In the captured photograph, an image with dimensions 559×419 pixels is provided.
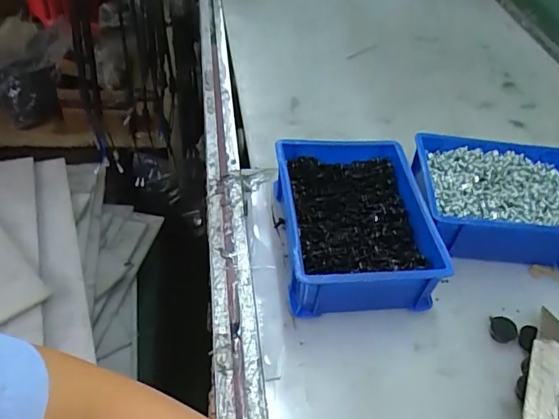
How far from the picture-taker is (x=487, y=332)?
461 millimetres

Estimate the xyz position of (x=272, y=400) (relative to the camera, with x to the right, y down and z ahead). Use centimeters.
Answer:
(-0.6, 15.9, 40.8)

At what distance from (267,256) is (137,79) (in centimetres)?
74.5

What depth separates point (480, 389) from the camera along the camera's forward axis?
0.423 m

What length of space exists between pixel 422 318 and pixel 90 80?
88.7 cm

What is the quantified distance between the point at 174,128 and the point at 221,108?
55.8cm

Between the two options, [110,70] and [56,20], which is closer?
[110,70]

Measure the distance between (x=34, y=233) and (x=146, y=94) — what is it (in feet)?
1.226

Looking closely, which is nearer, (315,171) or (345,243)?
(345,243)

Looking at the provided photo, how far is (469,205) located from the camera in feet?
1.679

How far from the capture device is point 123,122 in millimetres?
1184

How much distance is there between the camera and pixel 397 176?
537mm

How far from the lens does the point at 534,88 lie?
807mm

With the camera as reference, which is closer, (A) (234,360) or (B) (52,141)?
(A) (234,360)

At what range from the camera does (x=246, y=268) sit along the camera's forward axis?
0.493 m

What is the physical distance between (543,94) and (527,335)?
514 millimetres

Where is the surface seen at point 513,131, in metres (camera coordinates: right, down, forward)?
(0.354, -0.118, 0.715)

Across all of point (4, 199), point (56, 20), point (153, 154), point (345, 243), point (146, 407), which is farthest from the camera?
point (56, 20)

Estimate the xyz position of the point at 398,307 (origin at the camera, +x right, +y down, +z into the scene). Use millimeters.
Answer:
(116, 96, 469)

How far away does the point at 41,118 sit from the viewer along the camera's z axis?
3.855 ft

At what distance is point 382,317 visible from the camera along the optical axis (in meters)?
0.465

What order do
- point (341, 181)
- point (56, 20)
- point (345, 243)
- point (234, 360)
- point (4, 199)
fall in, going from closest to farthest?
point (234, 360)
point (345, 243)
point (341, 181)
point (4, 199)
point (56, 20)

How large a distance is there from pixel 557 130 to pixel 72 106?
0.977 meters
